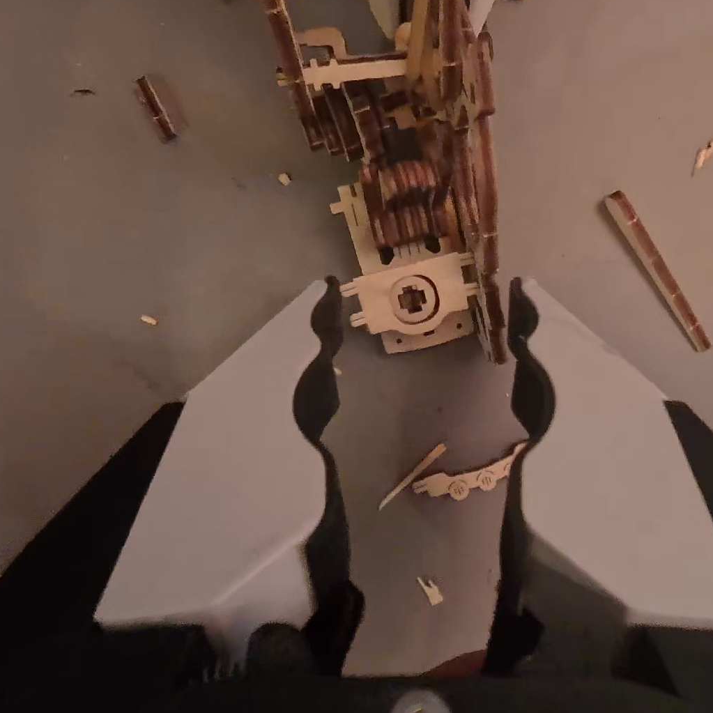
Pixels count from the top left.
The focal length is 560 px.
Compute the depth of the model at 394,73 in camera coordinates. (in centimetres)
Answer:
It's about 11.7 cm away.
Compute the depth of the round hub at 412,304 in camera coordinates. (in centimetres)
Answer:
It's about 14.8 cm away.
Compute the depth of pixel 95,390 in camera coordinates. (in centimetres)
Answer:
It's about 17.7 cm away.
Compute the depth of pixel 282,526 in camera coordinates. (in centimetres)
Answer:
It's about 7.4 cm away.
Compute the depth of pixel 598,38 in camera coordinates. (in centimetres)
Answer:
It's about 15.3 cm away.
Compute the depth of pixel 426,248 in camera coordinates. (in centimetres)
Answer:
It's about 14.9 cm away.
